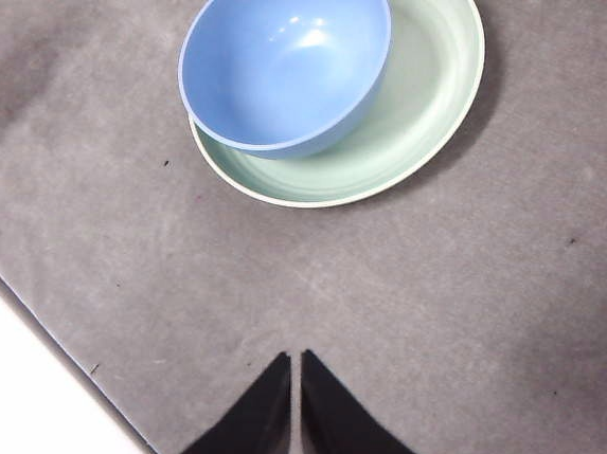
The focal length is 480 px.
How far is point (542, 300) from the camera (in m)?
0.268
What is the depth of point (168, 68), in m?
0.394
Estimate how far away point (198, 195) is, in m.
0.352
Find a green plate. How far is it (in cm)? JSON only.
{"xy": [434, 68], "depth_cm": 32.2}
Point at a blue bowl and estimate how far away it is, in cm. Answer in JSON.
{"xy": [281, 74], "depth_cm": 35.0}
